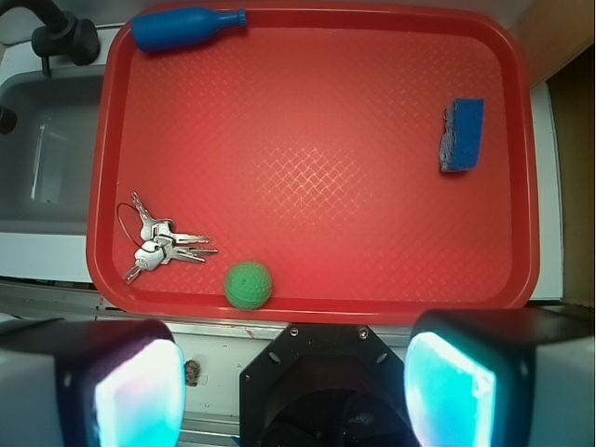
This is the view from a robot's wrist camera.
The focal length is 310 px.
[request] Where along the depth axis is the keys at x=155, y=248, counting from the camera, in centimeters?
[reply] 28.5 cm
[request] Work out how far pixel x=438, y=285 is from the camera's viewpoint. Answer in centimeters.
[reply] 28.4 cm
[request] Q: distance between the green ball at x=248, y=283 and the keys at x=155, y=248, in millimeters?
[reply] 98 mm
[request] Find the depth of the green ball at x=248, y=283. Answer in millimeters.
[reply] 260 mm
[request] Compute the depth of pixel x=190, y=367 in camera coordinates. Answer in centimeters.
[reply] 28.2 cm
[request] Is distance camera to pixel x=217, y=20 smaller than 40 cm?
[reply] yes
